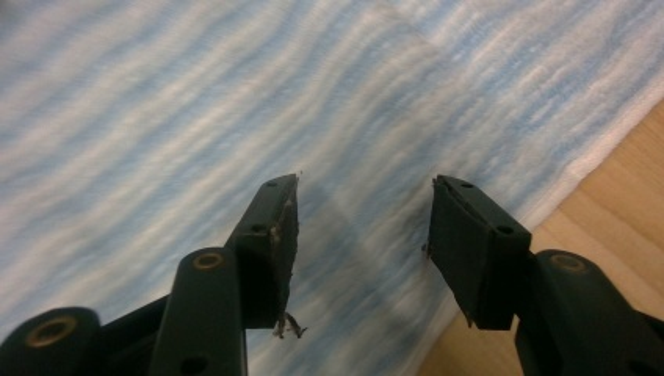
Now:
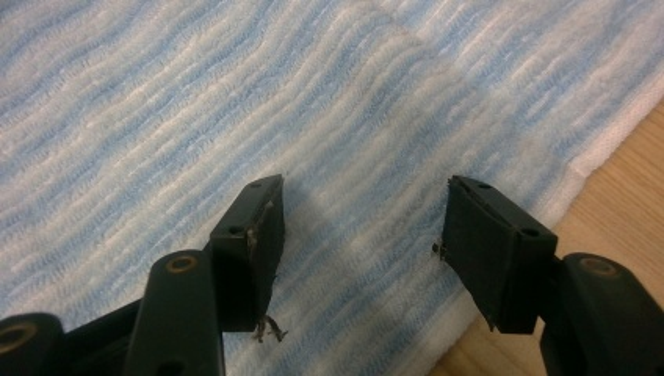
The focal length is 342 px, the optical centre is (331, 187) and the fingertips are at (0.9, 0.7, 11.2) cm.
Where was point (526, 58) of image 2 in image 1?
[533, 68]
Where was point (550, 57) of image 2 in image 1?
[555, 67]
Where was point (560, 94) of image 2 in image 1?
[562, 102]
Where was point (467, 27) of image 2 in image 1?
[480, 35]
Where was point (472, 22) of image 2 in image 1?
[485, 31]
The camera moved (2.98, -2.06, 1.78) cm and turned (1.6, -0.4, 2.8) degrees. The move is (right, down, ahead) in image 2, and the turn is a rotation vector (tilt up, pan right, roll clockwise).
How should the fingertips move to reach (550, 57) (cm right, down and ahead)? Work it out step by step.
In image 1: (555, 67)
Lens distortion: small
With the camera's turn undone = (555, 67) rotated by (-1.6, 0.4, -2.8) degrees = (550, 66)
Shift in y = 66 - 57 = 9 px, too small to triangulate
Estimated depth ≈ 12.7 cm
Right of the camera = (x - centre x) * depth / focal length = (550 - 331) * 12.7 / 342 = 8.1 cm
Down from the camera = (y - centre y) * depth / focal length = (57 - 187) * 12.7 / 342 = -4.8 cm
From the fingertips = (right, down, depth) - fingertips = (8.1, -4.8, 12.7) - (0.9, 0.7, 11.2) = (7.2, -5.5, 1.5) cm
If I closed now, would that point be between the fingertips? no
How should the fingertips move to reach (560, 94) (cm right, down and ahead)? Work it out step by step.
In image 1: (562, 102)
Lens distortion: small
With the camera's turn undone = (562, 102) rotated by (-1.6, 0.4, -2.8) degrees = (560, 101)
Shift in y = 101 - 94 = 7 px, too small to triangulate
Estimated depth ≈ 12.3 cm
Right of the camera = (x - centre x) * depth / focal length = (560 - 331) * 12.3 / 342 = 8.2 cm
Down from the camera = (y - centre y) * depth / focal length = (94 - 187) * 12.3 / 342 = -3.3 cm
From the fingertips = (right, down, depth) - fingertips = (8.2, -3.3, 12.3) - (0.9, 0.7, 11.2) = (7.3, -4.0, 1.1) cm
If I closed now, would that point be between the fingertips? no
